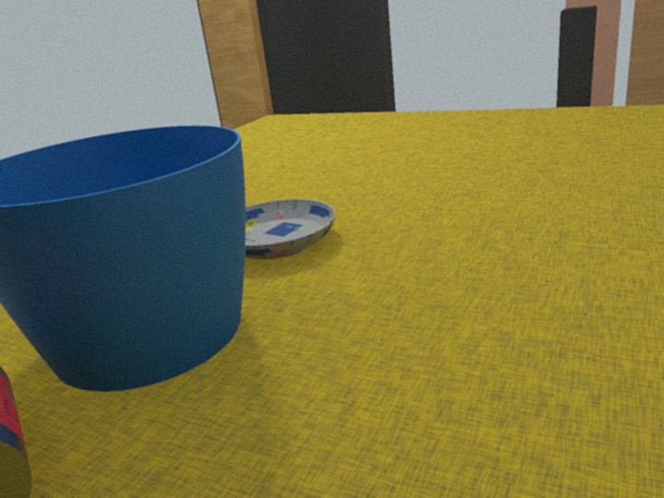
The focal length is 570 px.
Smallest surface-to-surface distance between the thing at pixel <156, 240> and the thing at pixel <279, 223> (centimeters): 3.5
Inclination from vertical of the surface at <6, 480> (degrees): 0
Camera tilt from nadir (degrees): 67
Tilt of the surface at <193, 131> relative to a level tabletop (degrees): 86
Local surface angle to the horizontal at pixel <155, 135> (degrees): 86
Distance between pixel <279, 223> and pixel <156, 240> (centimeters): 25.2
